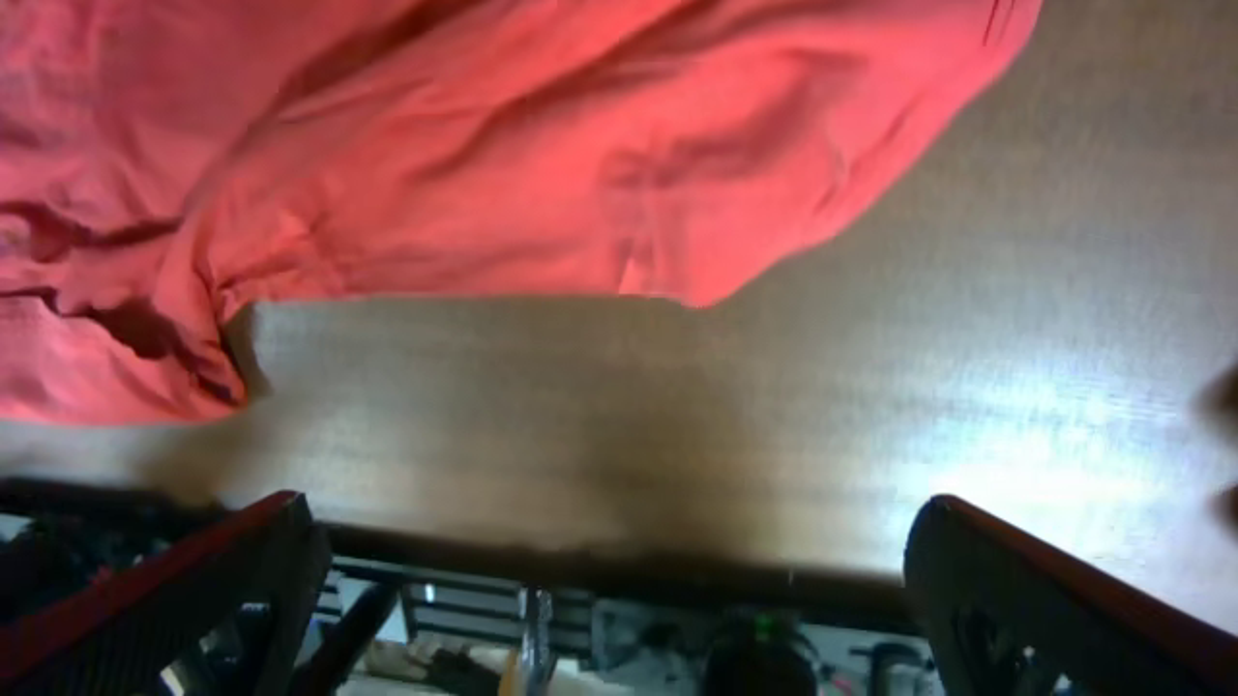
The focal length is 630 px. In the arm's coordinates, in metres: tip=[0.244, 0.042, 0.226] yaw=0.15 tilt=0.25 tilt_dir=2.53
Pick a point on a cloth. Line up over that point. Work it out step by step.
Cloth: pixel (267, 147)
Spot straight below the gripper: (697, 310)
Offset right in the picture ≈ -0.214 m
Offset up in the picture ≈ 0.075 m
Picture right, in the arm's axes = (cos(yaw), sin(yaw)) = (cos(0.15), sin(0.15)) = (0.989, 0.149)
Picture up, in the arm's axes = (-sin(yaw), cos(yaw)) = (-0.149, 0.989)
Move = offset right × picture right + offset up × picture up = -0.214 × (0.989, 0.149) + 0.075 × (-0.149, 0.989) = (-0.223, 0.042) m
New position = tip + move = (0.244, 0.042) + (-0.223, 0.042) = (0.021, 0.084) m
Length of the move = √((-0.223)² + 0.042²) = 0.227 m
Already lined up (within 0.02 m)? 0.227 ≥ 0.02, so no
